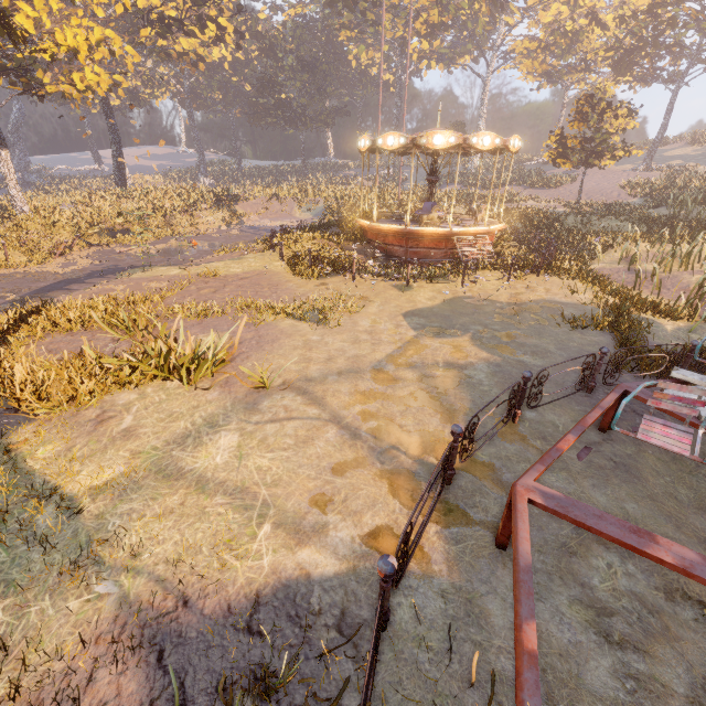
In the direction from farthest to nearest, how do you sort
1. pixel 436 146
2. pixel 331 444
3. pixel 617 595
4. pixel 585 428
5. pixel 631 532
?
pixel 436 146
pixel 331 444
pixel 585 428
pixel 617 595
pixel 631 532

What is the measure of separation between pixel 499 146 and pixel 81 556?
18.0 metres

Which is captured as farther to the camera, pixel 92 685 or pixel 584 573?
pixel 584 573

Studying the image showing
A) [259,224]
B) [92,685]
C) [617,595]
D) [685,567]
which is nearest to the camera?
[92,685]

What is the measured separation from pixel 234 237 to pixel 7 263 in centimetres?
1167

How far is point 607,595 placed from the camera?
3533 millimetres

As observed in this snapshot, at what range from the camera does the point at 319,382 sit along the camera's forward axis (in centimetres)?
694

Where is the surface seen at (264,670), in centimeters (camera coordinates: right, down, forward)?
(-72, 259, 288)

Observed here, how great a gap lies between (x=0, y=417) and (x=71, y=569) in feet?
12.5

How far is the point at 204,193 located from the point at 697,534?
38.4 meters

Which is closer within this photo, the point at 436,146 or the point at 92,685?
the point at 92,685

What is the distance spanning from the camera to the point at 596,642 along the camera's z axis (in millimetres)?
3166

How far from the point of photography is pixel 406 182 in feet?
165

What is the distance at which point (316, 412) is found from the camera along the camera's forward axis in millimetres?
6027

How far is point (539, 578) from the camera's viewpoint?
369cm

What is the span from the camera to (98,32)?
60.1 ft

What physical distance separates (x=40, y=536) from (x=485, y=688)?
451 centimetres

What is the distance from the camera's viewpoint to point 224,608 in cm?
325

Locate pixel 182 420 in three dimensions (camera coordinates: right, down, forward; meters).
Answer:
(-2.75, 1.10, 5.70)

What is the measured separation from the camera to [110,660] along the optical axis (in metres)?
2.84

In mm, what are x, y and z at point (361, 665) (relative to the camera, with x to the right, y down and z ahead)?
(68, 2583, 2916)

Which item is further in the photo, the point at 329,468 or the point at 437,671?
the point at 329,468

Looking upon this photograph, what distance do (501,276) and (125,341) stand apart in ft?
43.2
